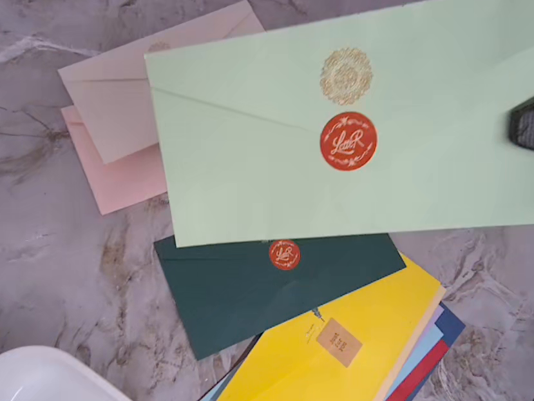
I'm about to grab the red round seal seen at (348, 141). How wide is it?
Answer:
Roughly 3.0 centimeters.
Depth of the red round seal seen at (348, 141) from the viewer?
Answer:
Roughly 23.0 centimeters.
